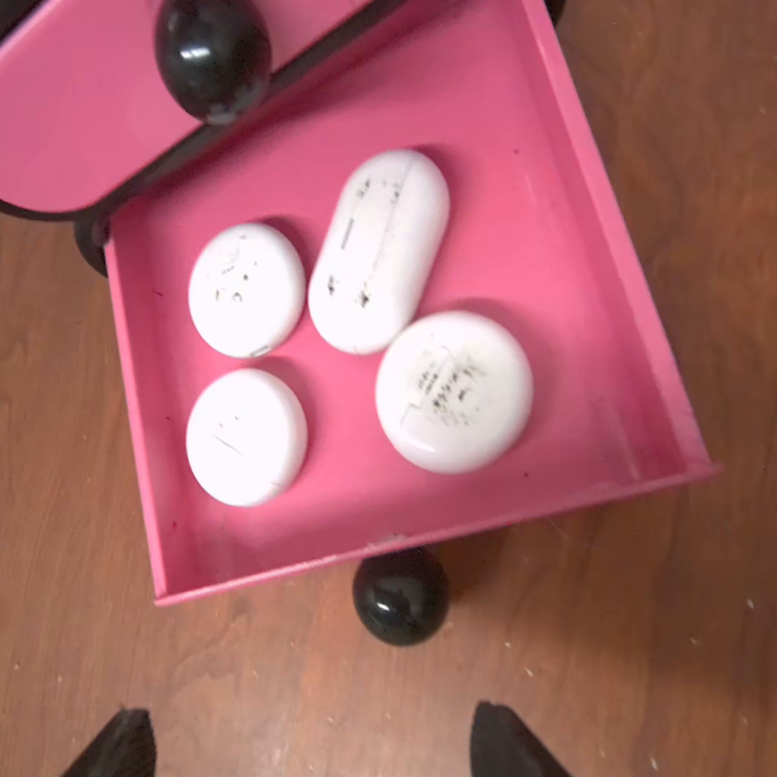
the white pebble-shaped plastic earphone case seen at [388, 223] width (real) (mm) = 38
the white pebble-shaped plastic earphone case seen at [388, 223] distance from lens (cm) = 17.2
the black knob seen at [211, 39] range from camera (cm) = 12.7
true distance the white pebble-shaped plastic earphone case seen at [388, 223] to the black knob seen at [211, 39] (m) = 0.071
